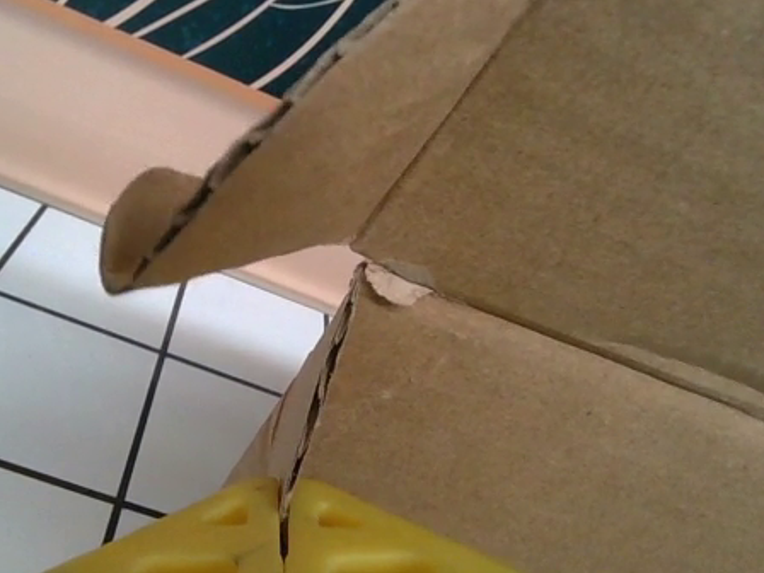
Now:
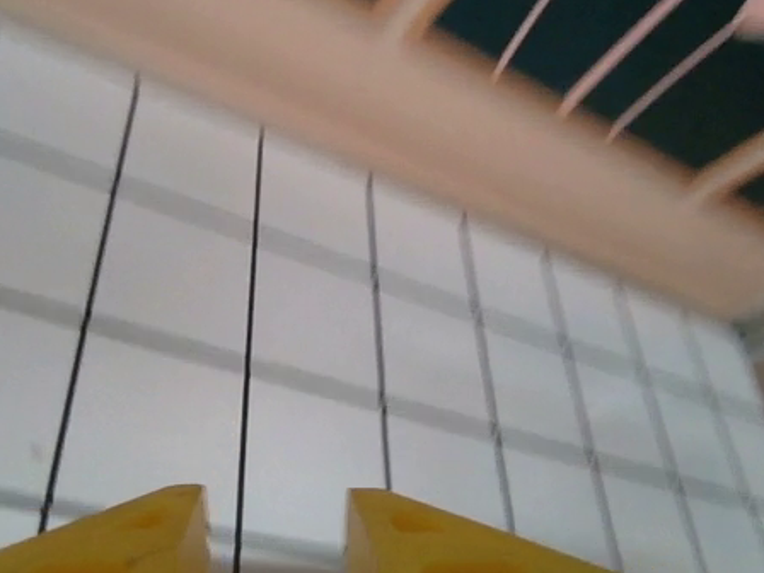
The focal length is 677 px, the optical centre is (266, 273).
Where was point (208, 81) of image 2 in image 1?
[265, 266]
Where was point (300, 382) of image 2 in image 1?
out of view
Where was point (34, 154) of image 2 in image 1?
[72, 321]
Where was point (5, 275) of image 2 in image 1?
[22, 444]
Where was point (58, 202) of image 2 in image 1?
[95, 369]
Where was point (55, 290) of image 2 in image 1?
[82, 465]
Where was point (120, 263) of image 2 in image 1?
[165, 438]
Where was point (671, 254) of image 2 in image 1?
out of view
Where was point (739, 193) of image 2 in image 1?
out of view
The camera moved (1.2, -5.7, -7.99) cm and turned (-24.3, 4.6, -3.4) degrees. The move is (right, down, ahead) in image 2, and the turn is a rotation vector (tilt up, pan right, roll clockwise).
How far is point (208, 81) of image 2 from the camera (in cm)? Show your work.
In image 1: (265, 266)
Lens distortion: small
Without the rotation = (265, 266) rotated by (24.3, -4.6, 3.4) degrees = (217, -44)
Shift in y = -44 - 81 = -125 px
Pixels from centre = -44 - 273 = -317 px
Depth = (focal length * move down - pixels from centre * move ahead) / shift = (677 * (-5.7) - (-317) * (-7.99)) / (-125) = (-3858.9 - 2532.83) / (-125) = -6391.73 / (-125) = 51.1 cm
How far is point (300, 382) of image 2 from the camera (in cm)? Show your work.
In image 1: out of view, so can't triangulate
Depth: about 41.9 cm
